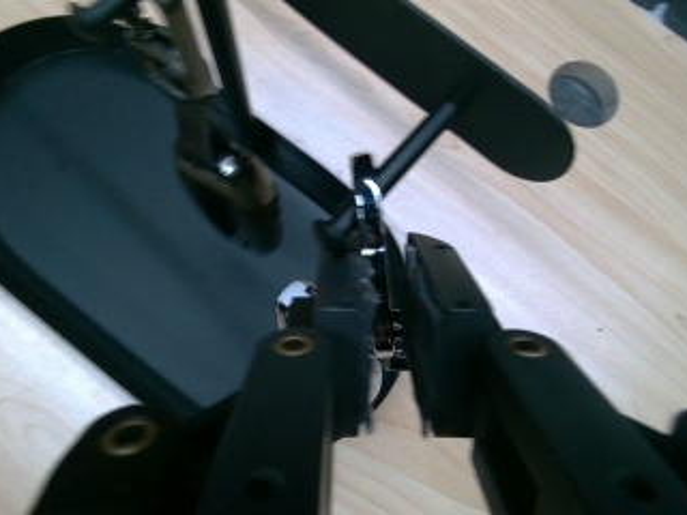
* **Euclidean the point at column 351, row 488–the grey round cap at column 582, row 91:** 11.6 inches
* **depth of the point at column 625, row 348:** 11.2 inches
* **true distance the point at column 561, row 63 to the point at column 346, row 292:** 12.2 inches
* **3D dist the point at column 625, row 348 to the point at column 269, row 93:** 10.8 inches
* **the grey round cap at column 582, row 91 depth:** 12.4 inches
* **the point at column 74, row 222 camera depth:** 10.7 inches
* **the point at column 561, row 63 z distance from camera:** 12.5 inches
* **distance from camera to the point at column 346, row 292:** 3.4 inches
